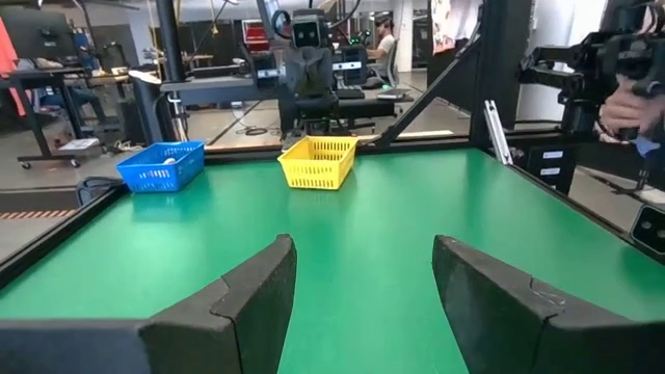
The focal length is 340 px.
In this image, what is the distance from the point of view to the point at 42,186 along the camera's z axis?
2.94 m

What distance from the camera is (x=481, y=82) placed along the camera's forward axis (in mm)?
714

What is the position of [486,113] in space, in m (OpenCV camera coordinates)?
(0.325, -0.165, 0.722)

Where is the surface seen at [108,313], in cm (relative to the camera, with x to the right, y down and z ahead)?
(-22.5, 12.2, 33.0)

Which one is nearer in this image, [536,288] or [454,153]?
[536,288]

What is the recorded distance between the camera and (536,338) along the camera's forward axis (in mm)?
60

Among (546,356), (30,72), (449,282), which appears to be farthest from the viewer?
(30,72)

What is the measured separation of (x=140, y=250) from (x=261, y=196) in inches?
7.85

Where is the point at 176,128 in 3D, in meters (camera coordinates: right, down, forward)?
(-0.552, -0.215, 1.162)

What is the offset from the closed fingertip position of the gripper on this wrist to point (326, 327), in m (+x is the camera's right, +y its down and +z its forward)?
(-0.018, 0.104, 0.191)

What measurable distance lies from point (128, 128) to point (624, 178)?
176.30 inches

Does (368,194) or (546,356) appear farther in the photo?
(368,194)

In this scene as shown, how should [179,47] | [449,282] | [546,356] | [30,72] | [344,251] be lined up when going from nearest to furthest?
[546,356] → [449,282] → [344,251] → [179,47] → [30,72]

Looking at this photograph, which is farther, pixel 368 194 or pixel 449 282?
pixel 368 194

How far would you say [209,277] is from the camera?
0.38m

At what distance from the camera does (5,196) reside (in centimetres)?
279.3

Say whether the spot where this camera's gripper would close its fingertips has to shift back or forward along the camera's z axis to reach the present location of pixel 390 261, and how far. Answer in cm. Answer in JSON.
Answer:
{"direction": "forward", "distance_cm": 28.0}

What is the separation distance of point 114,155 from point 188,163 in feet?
11.99

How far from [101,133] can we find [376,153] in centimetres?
391.5

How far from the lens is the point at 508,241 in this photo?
0.41m

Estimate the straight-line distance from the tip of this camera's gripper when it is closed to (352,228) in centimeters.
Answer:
35.5

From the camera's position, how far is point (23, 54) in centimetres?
314.4

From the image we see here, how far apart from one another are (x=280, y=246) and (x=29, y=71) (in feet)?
14.53

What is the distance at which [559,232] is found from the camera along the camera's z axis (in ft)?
1.40

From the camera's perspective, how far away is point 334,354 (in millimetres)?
274

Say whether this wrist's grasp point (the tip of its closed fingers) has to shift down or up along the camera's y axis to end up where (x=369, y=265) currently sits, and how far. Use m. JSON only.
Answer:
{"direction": "down", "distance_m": 0.066}

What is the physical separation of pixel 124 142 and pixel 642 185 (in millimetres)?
4644
